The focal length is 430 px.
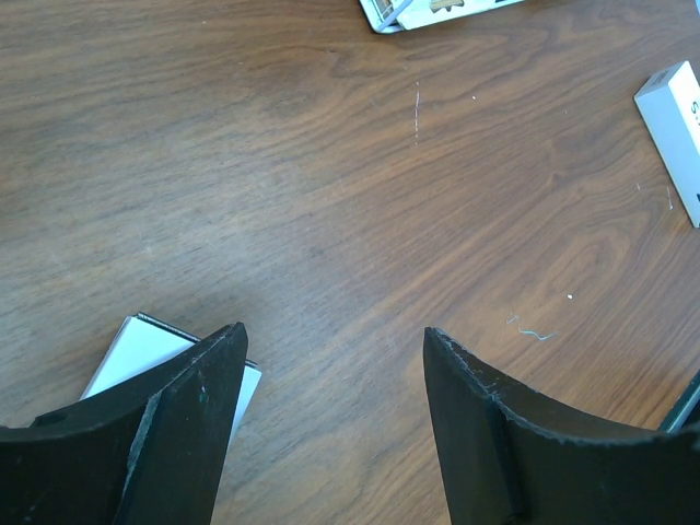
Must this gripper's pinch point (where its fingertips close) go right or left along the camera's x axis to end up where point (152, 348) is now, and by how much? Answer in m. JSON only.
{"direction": "left", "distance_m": 0.068}

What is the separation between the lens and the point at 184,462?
94mm

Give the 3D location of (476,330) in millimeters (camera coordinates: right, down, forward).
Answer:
(81, 44, 288)

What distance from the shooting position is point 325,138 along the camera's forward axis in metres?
0.24

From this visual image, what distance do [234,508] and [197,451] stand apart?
0.12 metres

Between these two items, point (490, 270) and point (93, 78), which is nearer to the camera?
point (93, 78)

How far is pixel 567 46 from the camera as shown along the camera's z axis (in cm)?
38.0

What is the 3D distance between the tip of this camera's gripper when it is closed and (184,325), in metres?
0.09

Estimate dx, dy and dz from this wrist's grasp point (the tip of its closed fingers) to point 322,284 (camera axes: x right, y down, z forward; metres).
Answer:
(-0.011, -0.014, 0.086)

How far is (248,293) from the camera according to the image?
21.4cm

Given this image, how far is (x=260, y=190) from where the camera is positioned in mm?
223

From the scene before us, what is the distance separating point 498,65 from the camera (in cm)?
32.9

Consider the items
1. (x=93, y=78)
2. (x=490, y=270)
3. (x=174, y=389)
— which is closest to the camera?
(x=174, y=389)

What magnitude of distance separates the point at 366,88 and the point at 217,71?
91 mm

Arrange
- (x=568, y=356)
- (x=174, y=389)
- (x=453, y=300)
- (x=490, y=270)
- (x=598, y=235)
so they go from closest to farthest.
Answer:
(x=174, y=389)
(x=453, y=300)
(x=490, y=270)
(x=568, y=356)
(x=598, y=235)

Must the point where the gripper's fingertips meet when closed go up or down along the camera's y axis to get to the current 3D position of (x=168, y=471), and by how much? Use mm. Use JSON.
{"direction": "down", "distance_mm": 18}

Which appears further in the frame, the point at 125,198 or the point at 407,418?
the point at 407,418

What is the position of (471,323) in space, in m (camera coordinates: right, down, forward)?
(0.077, 0.039, 0.287)

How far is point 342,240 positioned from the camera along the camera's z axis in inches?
9.62

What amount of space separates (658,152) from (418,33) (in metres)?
0.32

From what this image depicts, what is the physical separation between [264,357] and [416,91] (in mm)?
197

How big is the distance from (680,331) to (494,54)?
13.36 inches

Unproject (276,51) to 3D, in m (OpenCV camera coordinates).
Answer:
(-0.045, -0.119, 0.235)

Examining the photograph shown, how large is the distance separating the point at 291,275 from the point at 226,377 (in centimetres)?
10.5

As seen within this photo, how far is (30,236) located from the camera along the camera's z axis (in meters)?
0.17

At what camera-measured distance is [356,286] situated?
0.24 meters

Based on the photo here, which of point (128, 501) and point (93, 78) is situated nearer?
point (128, 501)
